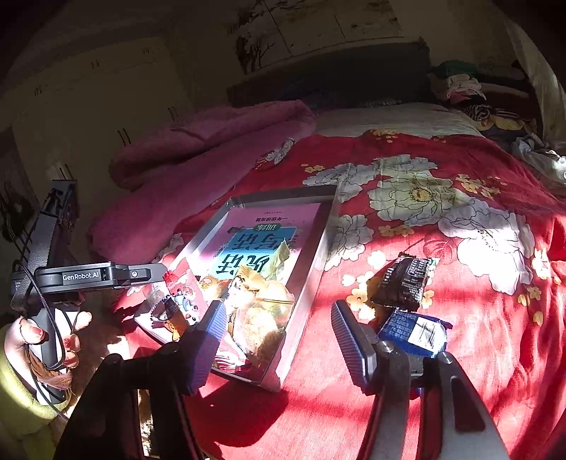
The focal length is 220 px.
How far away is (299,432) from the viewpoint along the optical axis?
0.396 feet

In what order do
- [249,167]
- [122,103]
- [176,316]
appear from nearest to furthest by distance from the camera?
[176,316] < [249,167] < [122,103]

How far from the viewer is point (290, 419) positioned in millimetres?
132

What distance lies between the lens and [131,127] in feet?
5.629

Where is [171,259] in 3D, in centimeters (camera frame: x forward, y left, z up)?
(40.5, 22.4, -2.3)

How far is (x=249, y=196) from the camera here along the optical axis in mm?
415

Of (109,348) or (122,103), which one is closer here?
(109,348)

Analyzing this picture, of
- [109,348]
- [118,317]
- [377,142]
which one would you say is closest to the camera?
[109,348]

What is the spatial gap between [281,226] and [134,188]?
32.21 inches

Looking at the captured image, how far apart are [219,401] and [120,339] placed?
9.68 inches

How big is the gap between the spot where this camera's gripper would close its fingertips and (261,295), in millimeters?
79

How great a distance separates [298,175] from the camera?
1.579 ft

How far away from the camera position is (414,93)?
1.231 m

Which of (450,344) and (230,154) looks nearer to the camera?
(450,344)

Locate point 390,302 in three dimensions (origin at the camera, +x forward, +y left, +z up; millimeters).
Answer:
(168, -96, -48)

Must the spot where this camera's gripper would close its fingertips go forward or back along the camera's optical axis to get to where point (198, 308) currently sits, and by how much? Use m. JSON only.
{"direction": "forward", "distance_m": 0.033}

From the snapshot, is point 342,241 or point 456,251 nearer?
point 456,251

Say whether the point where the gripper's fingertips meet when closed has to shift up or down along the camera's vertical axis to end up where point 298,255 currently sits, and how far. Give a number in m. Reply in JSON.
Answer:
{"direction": "up", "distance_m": 0.026}

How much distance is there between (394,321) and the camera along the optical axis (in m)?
0.149

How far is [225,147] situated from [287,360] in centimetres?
74.6

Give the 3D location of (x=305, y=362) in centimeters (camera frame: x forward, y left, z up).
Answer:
(17.2, -2.2, -10.1)

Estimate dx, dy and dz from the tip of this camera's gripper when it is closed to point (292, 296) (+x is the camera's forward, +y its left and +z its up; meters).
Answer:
(0.068, -0.010, -0.009)

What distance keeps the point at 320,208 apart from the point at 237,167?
0.358 metres

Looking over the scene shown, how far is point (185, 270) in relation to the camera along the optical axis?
0.163 meters

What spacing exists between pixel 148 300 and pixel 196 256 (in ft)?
0.395

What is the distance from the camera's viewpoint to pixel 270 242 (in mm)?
318

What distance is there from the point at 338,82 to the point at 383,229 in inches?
79.24
